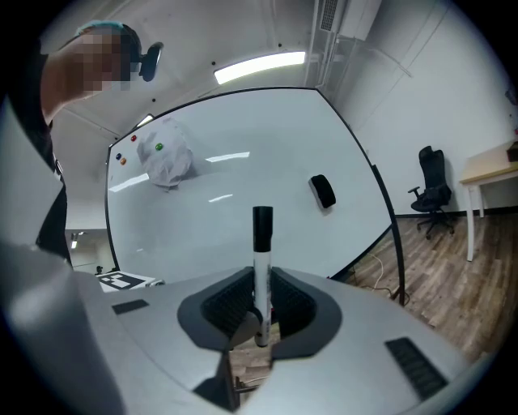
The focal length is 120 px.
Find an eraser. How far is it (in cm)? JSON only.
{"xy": [324, 190], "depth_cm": 37.7}
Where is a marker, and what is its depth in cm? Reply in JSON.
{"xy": [261, 260], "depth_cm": 10.6}
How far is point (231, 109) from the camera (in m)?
0.432
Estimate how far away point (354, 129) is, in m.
2.043
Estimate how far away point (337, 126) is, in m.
0.500
